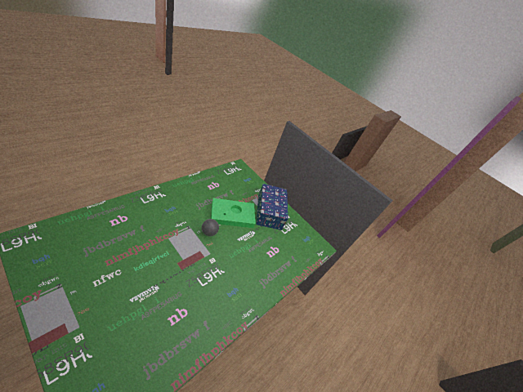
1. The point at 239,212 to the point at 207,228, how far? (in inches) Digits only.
6.6
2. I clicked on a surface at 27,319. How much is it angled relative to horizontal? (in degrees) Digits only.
0
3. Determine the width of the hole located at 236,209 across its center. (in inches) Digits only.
1.6
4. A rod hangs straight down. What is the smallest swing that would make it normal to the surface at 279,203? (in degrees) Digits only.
0
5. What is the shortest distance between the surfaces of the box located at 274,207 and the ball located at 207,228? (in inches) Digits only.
5.8
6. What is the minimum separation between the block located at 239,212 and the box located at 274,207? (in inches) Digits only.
0.4
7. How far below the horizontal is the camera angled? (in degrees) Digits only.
42
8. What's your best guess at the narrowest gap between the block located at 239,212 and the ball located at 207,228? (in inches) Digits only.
0.5
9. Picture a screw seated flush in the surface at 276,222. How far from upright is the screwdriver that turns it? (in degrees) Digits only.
90
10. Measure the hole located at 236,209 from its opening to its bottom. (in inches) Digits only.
0.7
